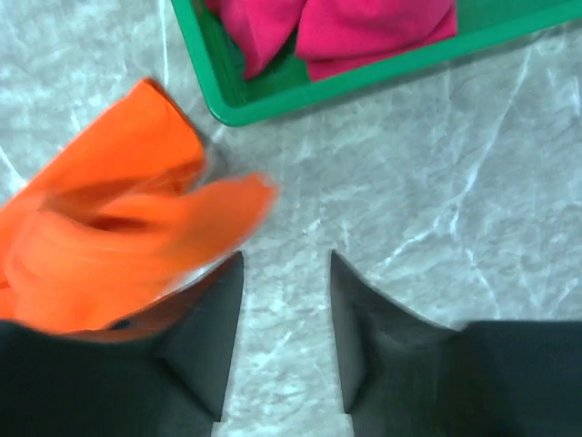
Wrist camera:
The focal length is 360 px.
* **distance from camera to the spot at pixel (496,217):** 31.2 centimetres.
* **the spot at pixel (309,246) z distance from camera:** 30.8 centimetres.
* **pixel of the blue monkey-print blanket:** Not visible.
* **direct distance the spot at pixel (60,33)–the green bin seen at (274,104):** 18.3 centimetres.
